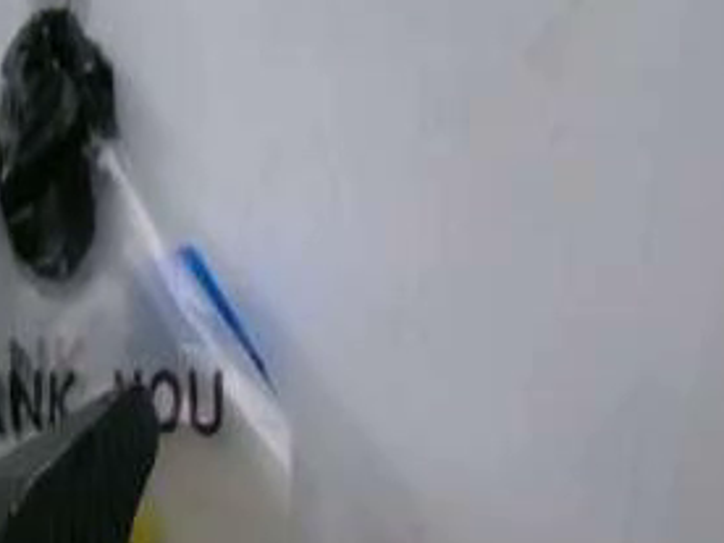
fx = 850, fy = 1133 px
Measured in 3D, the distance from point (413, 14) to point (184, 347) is 216 millimetres.
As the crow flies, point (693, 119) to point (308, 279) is 267 millimetres.
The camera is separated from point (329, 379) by 575 millimetres.
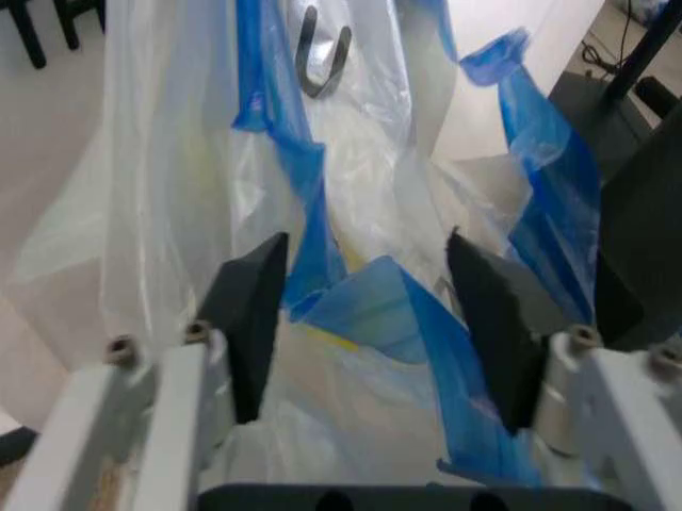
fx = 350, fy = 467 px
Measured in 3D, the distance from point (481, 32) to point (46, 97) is 382 millimetres.
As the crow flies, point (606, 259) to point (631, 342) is 125 millimetres.
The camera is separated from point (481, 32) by 373 millimetres.
